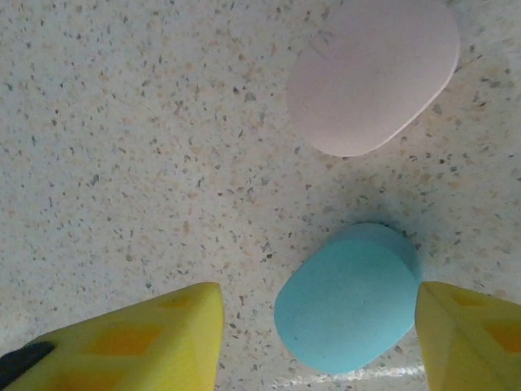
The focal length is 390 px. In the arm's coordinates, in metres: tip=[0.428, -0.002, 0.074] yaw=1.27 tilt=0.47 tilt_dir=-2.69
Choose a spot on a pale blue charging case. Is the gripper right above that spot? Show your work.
Pale blue charging case: pixel (345, 307)
Where the gripper would land: (354, 251)
Gap right in the picture ~ -0.003 m
Gap up in the picture ~ -0.019 m
Picture right, in the arm's axes = (cos(yaw), sin(yaw)) = (cos(1.27), sin(1.27)) = (0.296, 0.955)
Picture up, in the arm's axes = (-sin(yaw), cos(yaw)) = (-0.955, 0.296)
Move = gap right * picture right + gap up * picture up = -0.003 * (0.296, 0.955) + (-0.019) * (-0.955, 0.296) = (0.017, -0.008) m
Goal = tip + move = (0.428, -0.002) + (0.017, -0.008) = (0.445, -0.010) m
Distance to move = sqrt(0.017**2 + (-0.008)**2) = 0.019 m
Lined up (within 0.02 m)? 0.019 < 0.02, so yes
